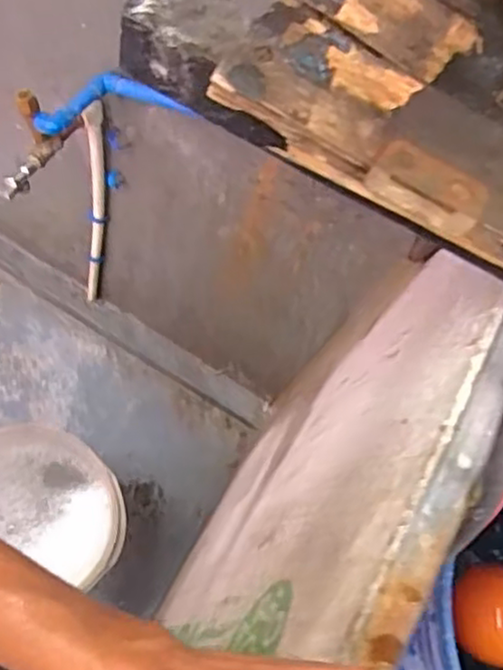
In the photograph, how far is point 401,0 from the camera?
453 mm

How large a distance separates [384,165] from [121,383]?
1249 mm

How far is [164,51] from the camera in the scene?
430 mm

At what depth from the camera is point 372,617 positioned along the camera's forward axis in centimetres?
38.7

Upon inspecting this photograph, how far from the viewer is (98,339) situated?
1.594 meters

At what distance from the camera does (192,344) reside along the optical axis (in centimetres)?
152.5

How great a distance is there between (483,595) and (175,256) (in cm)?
74.2

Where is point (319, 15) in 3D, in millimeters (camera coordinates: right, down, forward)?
(36, -186, 436)

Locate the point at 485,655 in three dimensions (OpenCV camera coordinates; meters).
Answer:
(0.244, 0.348, 0.811)

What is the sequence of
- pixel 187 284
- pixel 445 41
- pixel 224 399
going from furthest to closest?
pixel 224 399 > pixel 187 284 > pixel 445 41

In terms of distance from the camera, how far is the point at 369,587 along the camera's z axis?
389 mm

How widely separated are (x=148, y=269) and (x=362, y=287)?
43.7 centimetres

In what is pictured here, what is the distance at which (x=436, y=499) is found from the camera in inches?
16.46

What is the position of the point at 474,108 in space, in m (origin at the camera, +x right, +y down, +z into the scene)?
(0.122, -0.128, 0.439)

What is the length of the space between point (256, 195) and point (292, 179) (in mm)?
70

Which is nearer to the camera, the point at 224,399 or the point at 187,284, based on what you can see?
the point at 187,284

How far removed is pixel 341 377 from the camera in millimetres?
865

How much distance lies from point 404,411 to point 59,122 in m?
0.618

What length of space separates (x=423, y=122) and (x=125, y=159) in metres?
0.755

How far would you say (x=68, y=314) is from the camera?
158.1 cm

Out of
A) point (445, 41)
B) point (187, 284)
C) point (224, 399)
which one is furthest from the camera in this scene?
point (224, 399)
